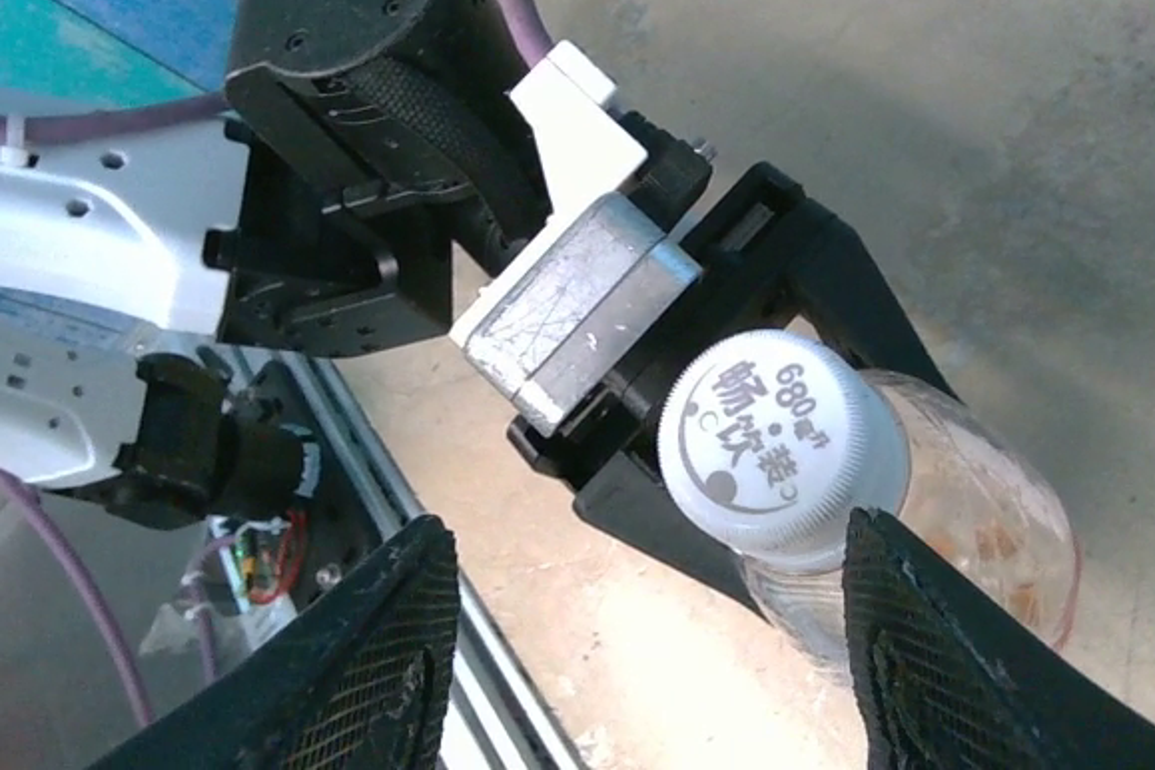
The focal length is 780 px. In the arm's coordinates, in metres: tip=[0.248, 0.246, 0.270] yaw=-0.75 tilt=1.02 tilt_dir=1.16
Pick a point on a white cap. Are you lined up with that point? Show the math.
White cap: pixel (778, 441)
Spot straight below the gripper: (975, 625)
Gap right in the image ≈ 0.014 m (as if seen from straight overhead; perspective puts the point's pixel left of the landing spot)
Gap up in the image ≈ 0.014 m
Image right, in the arm's axes = (cos(yaw), sin(yaw)) = (cos(-0.75), sin(-0.75)) = (0.732, -0.682)
Image up, in the arm's axes = (-sin(yaw), cos(yaw)) = (0.682, 0.732)
Move = gap right × image right + gap up × image up = 0.014 × (0.732, -0.682) + 0.014 × (0.682, 0.732) = (0.020, 0.001) m
New position = tip + move = (0.248, 0.246) + (0.020, 0.001) = (0.268, 0.247) m
Length of the move = √(0.020² + 0.001²) = 0.02002 m
Lined up (within 0.02 m)? 0.02002 ≥ 0.02, so no
